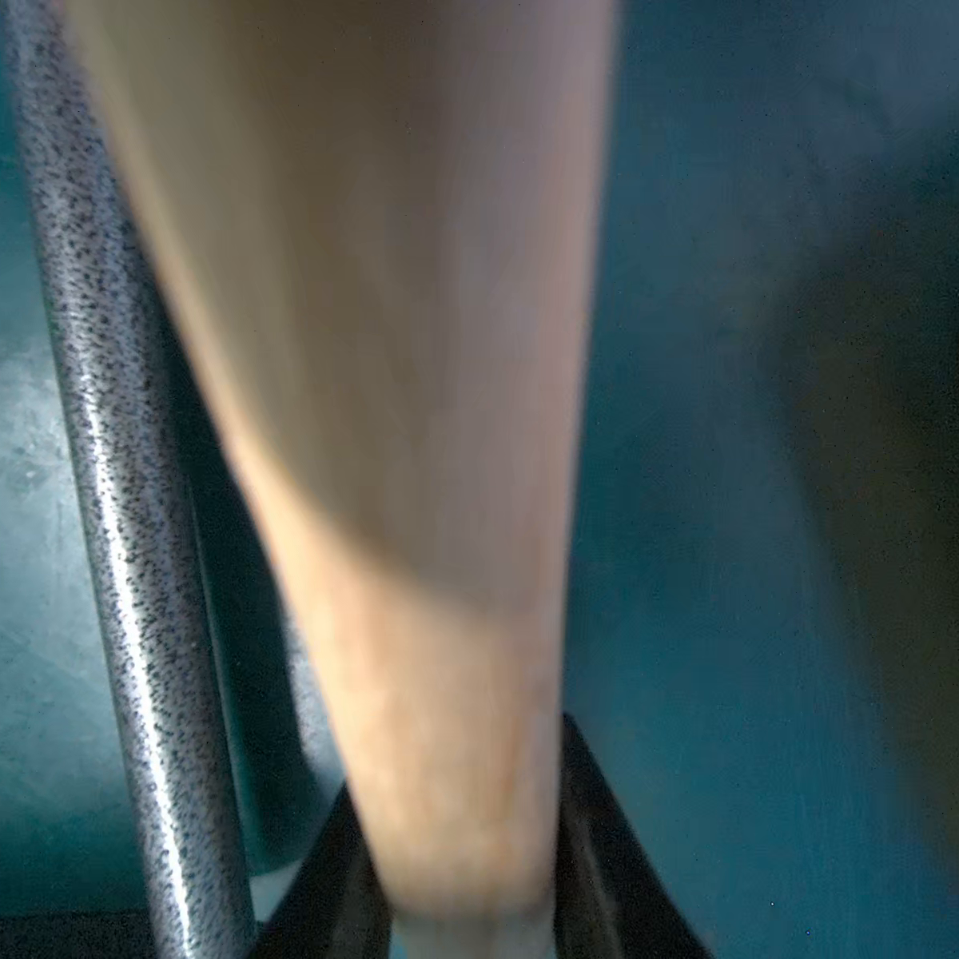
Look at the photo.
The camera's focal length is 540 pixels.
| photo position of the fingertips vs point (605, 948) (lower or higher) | Higher. |
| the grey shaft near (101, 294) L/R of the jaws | Left. |
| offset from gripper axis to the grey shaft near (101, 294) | Left 7.8 cm and up 6.7 cm. |
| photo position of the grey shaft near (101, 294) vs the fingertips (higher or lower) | Higher. |
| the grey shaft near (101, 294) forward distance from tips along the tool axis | 5.7 cm. |
